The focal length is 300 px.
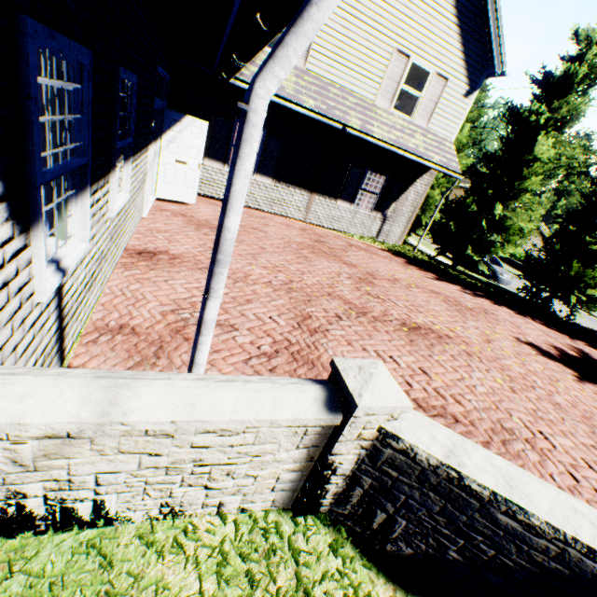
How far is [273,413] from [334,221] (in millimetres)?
11056

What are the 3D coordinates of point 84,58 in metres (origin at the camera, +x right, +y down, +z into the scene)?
(-1.52, -1.71, 2.12)

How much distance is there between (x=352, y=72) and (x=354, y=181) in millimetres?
3358

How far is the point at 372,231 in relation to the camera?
12.8m

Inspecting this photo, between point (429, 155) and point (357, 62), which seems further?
point (429, 155)

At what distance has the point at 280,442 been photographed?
2025 millimetres

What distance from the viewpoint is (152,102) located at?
5.65 meters

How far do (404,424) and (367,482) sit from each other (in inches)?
24.2

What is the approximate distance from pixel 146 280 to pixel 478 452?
15.2 feet

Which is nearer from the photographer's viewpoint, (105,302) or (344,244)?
(105,302)

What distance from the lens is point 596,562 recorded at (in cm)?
181

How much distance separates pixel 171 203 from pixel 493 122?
8462 centimetres

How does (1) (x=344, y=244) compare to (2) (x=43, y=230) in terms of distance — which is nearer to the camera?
(2) (x=43, y=230)

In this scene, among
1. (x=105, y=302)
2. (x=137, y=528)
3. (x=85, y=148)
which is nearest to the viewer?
(x=137, y=528)

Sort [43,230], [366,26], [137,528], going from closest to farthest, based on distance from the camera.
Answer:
1. [43,230]
2. [137,528]
3. [366,26]

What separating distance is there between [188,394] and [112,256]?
11.3 ft

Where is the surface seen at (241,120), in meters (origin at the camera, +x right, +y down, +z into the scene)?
(-0.27, -0.84, 1.40)

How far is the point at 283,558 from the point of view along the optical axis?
222 cm

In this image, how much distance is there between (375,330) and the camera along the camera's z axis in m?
5.25

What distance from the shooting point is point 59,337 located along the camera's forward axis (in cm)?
261

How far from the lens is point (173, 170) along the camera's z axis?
8.15 m

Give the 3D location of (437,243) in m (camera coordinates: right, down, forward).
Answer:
(9.23, -3.61, 19.77)

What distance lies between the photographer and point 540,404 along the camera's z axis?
4668mm
